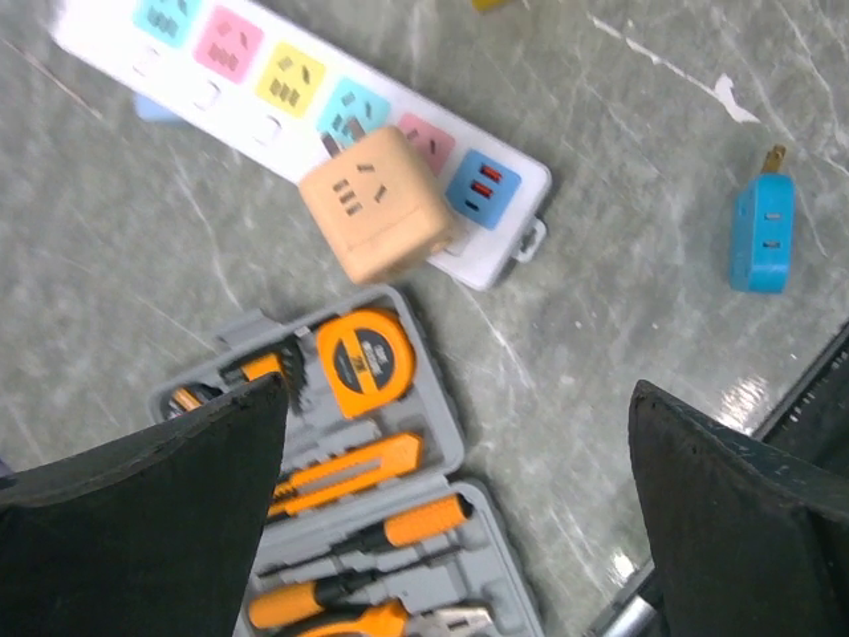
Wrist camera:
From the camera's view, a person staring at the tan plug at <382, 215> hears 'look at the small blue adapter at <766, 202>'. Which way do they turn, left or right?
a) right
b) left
a)
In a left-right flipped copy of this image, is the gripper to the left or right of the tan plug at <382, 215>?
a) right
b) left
b)
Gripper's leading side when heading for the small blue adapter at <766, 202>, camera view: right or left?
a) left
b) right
b)
